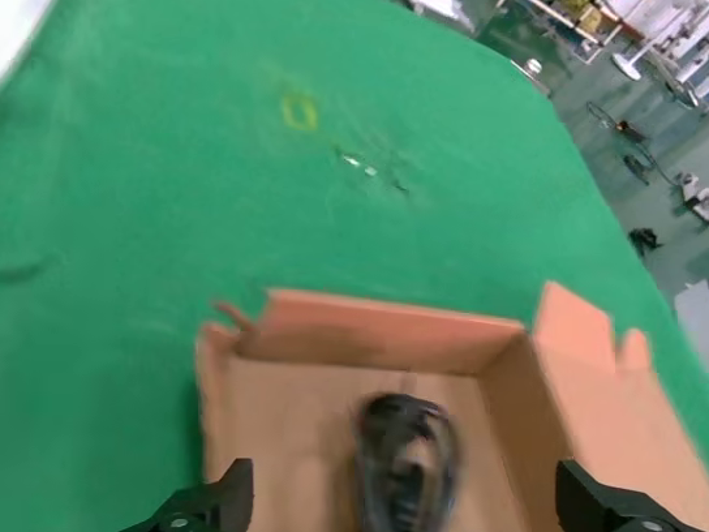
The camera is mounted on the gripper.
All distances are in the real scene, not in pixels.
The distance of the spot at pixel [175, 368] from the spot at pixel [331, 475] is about 3.8 inches.
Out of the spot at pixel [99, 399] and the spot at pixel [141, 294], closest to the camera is the spot at pixel [99, 399].
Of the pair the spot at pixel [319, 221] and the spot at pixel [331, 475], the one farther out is the spot at pixel [319, 221].
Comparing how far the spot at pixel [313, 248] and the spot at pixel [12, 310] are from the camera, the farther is the spot at pixel [313, 248].
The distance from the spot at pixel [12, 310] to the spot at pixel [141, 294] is 2.3 inches.
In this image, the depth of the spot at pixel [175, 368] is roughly 10.2 inches.
